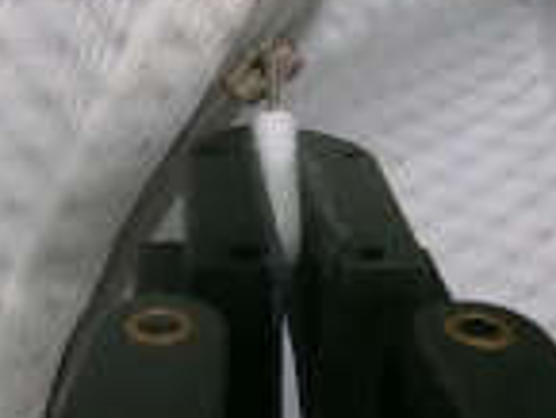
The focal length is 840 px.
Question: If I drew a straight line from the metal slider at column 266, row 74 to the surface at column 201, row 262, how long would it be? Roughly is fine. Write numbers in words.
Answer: Fifty-six millimetres.

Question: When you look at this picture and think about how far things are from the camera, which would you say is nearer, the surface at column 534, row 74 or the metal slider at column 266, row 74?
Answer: The metal slider at column 266, row 74.

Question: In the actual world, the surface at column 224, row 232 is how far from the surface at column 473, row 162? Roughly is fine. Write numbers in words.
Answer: Ninety-nine millimetres.

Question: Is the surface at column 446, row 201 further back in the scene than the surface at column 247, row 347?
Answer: Yes.

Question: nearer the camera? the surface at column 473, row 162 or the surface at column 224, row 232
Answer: The surface at column 224, row 232.

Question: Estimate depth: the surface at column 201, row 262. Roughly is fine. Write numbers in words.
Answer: Eighty-five millimetres.

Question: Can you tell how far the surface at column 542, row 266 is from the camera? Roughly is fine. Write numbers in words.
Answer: One hundred seventy-four millimetres.

